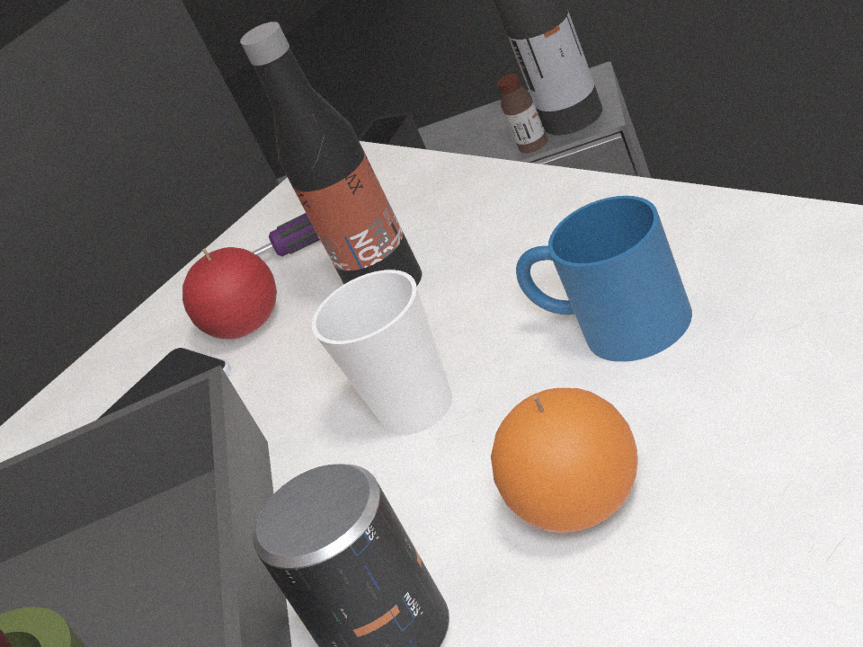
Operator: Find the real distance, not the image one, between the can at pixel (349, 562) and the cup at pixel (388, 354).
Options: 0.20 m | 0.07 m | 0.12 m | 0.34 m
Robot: 0.20 m
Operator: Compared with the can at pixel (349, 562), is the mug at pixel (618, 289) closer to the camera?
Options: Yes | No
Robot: No
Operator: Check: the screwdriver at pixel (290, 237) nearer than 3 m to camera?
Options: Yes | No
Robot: Yes
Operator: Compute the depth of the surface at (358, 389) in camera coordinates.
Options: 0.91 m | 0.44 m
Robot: 0.91 m
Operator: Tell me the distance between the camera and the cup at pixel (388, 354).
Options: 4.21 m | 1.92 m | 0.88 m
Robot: 0.88 m
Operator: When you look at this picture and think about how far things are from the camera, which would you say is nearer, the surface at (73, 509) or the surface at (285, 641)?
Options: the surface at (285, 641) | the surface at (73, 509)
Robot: the surface at (285, 641)
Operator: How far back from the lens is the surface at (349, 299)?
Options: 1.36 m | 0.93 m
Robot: 0.93 m
